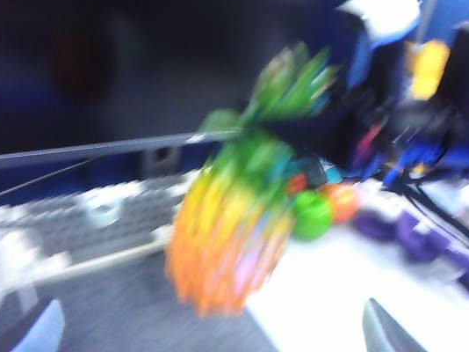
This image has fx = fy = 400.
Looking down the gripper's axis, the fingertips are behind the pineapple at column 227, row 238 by 6.8 in.
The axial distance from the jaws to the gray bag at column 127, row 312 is 9.9 in.
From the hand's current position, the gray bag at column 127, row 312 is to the left.
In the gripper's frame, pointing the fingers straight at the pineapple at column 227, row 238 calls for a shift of 0.3 in to the left and 5.4 in down.
